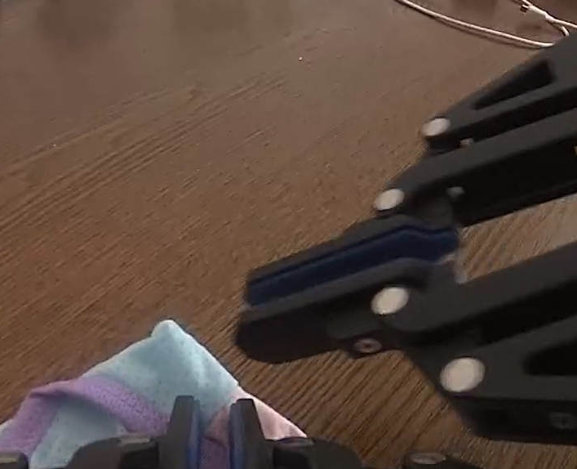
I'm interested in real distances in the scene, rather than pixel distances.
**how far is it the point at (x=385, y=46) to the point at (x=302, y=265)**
0.311 metres

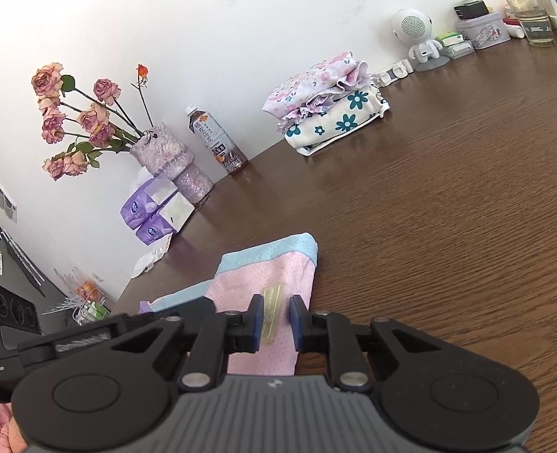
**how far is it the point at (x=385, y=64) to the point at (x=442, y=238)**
0.504 metres

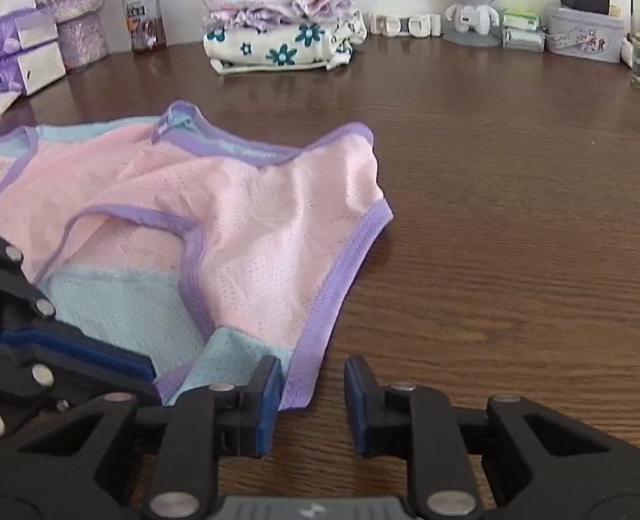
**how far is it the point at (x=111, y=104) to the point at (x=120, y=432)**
0.515 metres

